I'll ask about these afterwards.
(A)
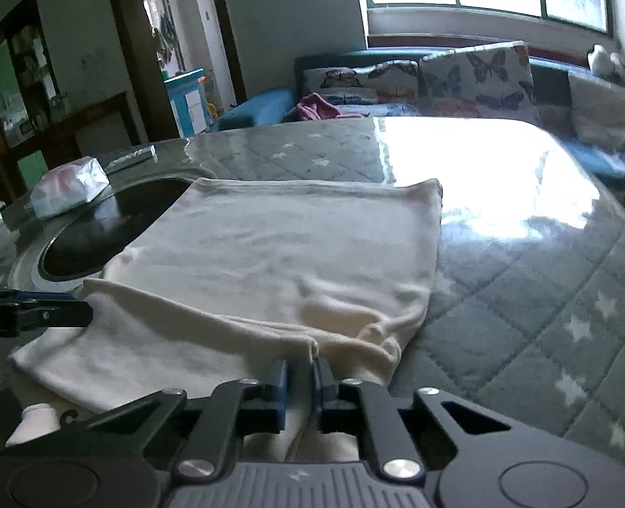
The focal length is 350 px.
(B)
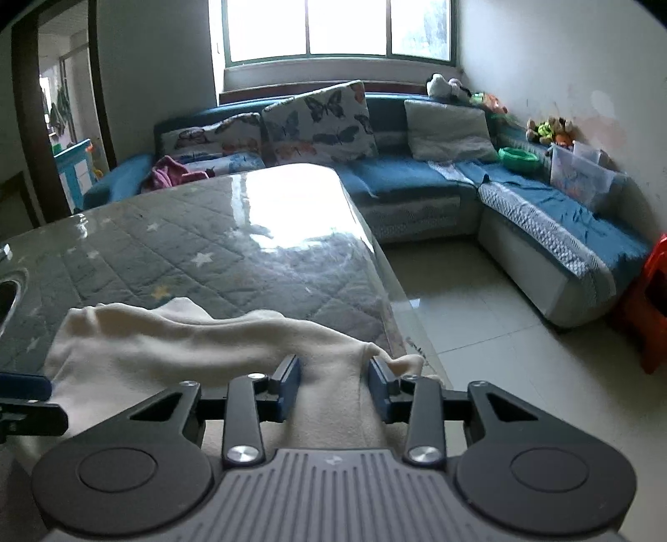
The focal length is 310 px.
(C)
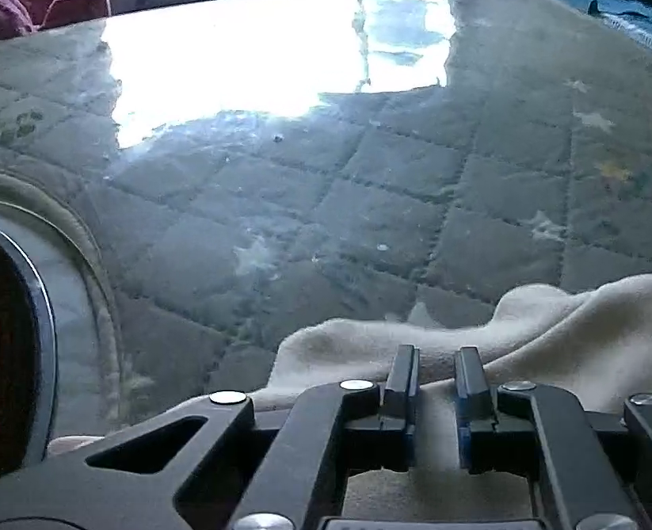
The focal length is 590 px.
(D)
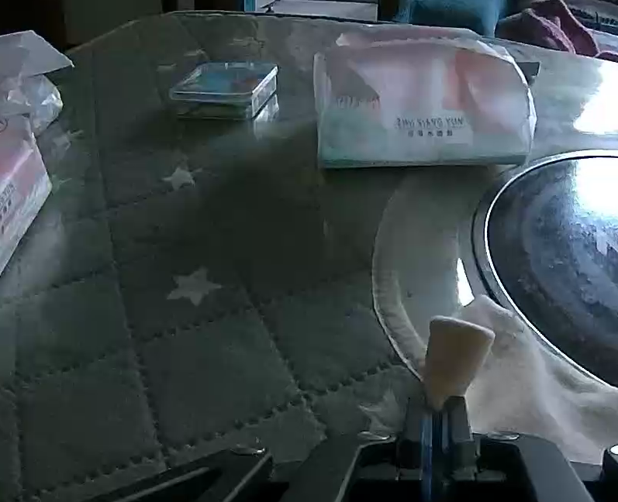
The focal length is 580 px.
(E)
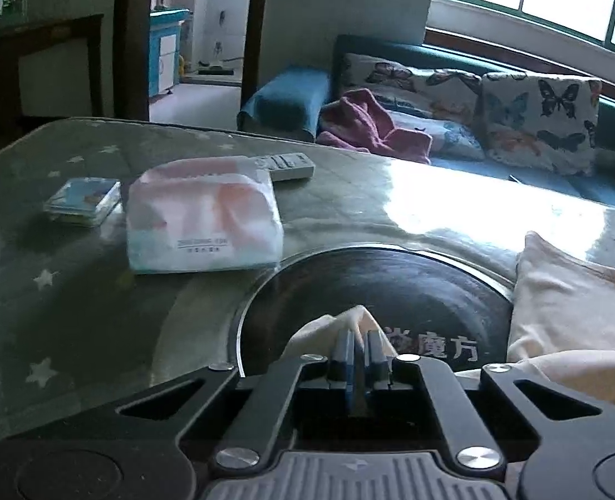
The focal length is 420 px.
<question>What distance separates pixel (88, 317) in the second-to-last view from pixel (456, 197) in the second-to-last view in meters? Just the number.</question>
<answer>0.20</answer>
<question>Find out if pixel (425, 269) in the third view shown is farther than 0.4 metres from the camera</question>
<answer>No.</answer>
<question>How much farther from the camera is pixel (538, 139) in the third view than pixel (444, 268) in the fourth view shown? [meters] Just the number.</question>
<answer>0.05</answer>
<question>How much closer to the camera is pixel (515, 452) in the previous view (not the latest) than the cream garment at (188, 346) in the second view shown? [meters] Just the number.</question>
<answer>0.08</answer>
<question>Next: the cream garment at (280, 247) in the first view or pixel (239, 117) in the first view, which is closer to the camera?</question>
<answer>cream garment at (280, 247) in the first view</answer>
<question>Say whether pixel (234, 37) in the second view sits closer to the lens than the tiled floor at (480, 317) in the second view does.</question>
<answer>No.</answer>
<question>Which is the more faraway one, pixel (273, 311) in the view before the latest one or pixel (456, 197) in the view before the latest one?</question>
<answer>pixel (456, 197) in the view before the latest one</answer>
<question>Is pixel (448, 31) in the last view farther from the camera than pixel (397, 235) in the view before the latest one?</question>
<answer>Yes.</answer>
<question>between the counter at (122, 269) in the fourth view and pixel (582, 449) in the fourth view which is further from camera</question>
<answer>counter at (122, 269) in the fourth view</answer>
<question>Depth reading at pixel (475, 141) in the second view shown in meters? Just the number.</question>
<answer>1.67</answer>
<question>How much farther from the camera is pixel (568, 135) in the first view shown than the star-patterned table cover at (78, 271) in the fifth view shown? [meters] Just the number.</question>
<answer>1.11</answer>
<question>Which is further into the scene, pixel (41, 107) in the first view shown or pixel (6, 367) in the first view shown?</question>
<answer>pixel (41, 107) in the first view shown</answer>
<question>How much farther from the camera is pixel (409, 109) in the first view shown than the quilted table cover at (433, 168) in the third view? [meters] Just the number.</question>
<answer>1.31</answer>
